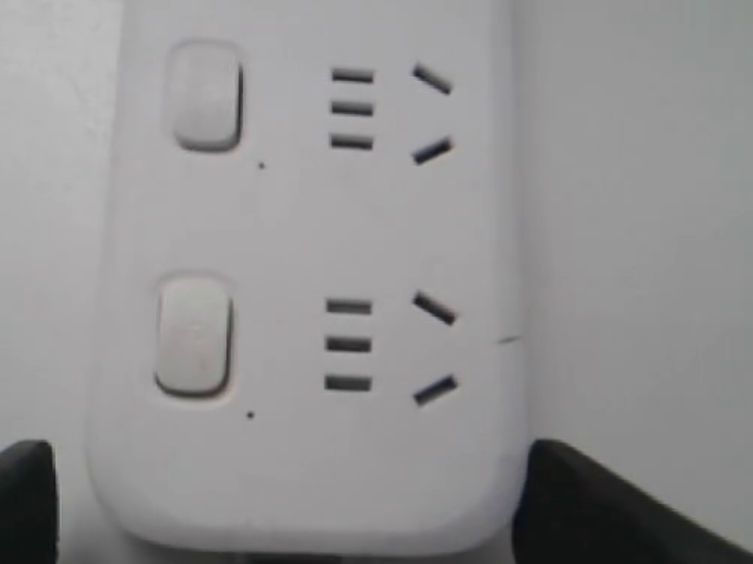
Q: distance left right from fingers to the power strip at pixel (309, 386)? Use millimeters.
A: Probably 2 millimeters right.
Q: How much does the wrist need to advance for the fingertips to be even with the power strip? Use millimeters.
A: Around 5 millimeters to go.
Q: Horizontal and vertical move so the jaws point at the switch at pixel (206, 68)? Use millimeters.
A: The offset is 15 millimeters left and 69 millimeters up.
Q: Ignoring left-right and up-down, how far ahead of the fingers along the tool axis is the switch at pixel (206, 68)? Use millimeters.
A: Approximately 36 millimeters.
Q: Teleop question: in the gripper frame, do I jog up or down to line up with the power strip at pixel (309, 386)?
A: In the end effector's frame, pointing straight at the power strip at pixel (309, 386) requires the gripper to move up.
